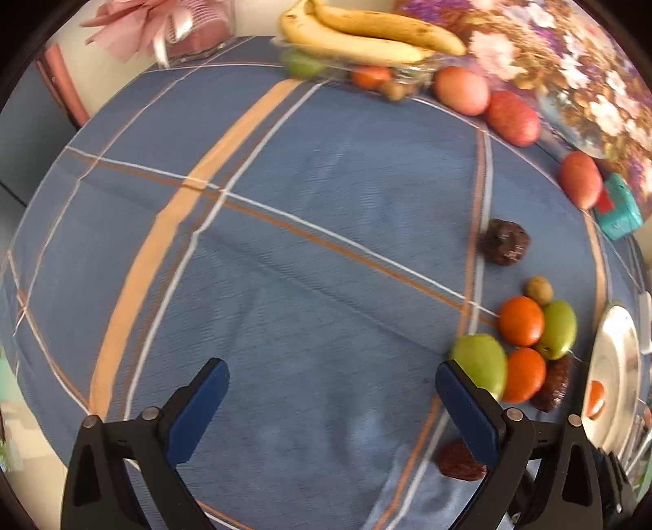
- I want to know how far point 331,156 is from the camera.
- 182 millimetres.
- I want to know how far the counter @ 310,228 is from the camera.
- 163 millimetres.
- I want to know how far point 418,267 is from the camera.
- 160 millimetres.
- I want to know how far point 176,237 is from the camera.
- 155 millimetres.
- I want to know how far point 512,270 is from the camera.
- 166 millimetres.
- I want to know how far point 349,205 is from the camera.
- 170 millimetres.
